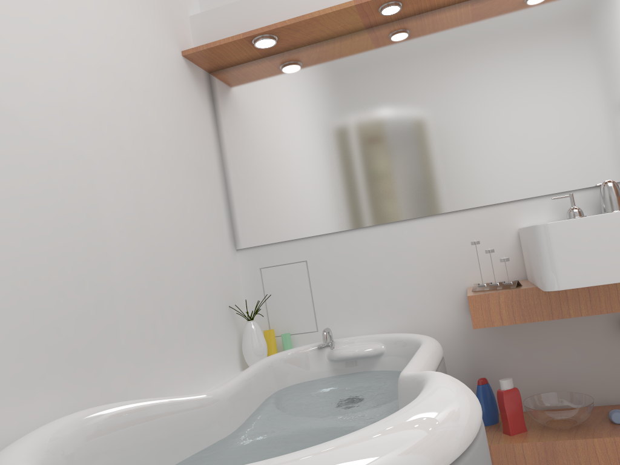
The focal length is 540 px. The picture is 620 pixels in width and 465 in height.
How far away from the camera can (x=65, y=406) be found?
4.60 ft

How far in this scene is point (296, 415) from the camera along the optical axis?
178 centimetres

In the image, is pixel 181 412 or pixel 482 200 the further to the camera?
pixel 482 200

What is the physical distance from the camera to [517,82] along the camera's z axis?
2.25 meters

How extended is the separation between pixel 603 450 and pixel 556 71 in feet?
4.78

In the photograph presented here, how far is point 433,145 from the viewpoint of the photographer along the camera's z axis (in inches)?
92.4

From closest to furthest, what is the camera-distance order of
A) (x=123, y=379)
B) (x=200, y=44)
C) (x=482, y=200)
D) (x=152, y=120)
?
1. (x=123, y=379)
2. (x=152, y=120)
3. (x=482, y=200)
4. (x=200, y=44)

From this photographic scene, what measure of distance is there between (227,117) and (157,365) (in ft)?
4.26

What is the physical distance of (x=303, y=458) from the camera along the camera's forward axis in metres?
0.73

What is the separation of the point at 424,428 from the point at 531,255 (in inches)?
50.7

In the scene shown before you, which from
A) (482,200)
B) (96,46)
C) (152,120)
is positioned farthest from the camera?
(482,200)

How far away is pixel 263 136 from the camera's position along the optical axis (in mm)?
2573

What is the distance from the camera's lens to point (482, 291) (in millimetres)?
2042

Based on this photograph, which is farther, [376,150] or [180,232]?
[376,150]

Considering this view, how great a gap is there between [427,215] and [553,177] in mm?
530

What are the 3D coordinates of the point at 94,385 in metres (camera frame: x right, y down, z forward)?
(-0.61, 0.43, 1.52)

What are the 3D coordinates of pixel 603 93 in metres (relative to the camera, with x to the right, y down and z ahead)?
(1.18, -0.56, 2.16)

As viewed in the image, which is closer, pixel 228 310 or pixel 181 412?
pixel 181 412

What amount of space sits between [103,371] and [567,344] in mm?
1774

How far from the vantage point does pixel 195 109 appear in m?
2.45

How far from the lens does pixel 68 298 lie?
1.48 metres

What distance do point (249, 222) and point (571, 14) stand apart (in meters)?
1.65

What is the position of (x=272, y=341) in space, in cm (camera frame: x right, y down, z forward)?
(-17, 51, 251)
